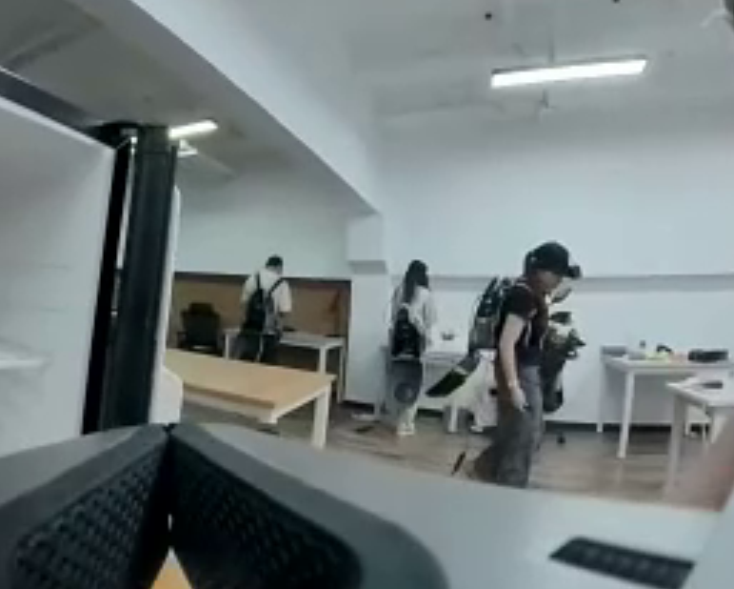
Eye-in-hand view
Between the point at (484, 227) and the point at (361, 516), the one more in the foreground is the point at (361, 516).
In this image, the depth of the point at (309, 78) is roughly 2.97 meters.
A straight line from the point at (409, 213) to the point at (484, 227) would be 0.77 meters long.
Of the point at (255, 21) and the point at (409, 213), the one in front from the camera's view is the point at (255, 21).
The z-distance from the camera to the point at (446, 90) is 4.41 meters.
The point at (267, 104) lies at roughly 2.33 meters from the camera.
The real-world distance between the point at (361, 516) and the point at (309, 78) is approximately 3.32 meters.
